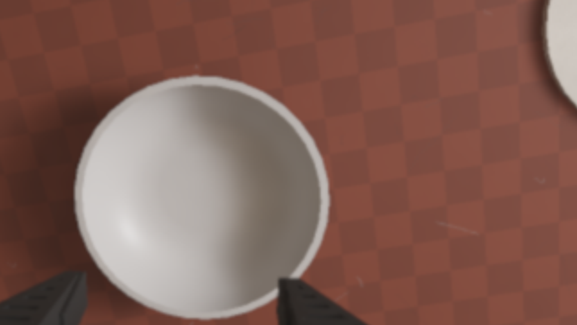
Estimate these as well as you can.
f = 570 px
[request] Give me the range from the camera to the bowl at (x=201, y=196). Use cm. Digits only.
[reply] 25.7
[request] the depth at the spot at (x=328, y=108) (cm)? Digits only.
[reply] 25.7
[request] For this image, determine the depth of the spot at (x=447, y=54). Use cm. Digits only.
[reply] 25.6
